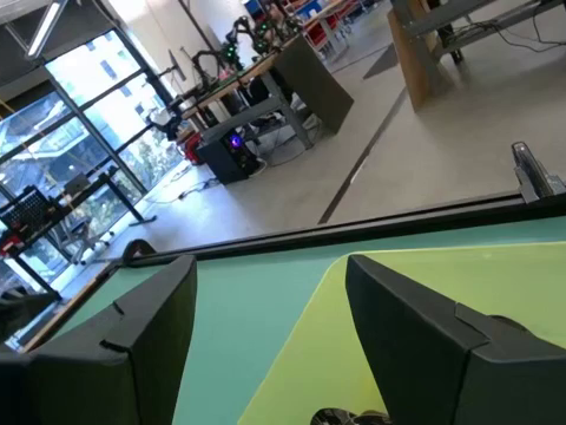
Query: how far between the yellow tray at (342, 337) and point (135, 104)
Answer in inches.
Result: 175.8 in
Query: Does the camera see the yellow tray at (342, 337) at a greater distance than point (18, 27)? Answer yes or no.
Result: no
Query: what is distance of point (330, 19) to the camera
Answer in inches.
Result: 147.8 in
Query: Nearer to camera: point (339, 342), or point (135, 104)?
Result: point (339, 342)
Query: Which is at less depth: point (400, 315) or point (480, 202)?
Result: point (400, 315)
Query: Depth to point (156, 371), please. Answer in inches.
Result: 2.7 in
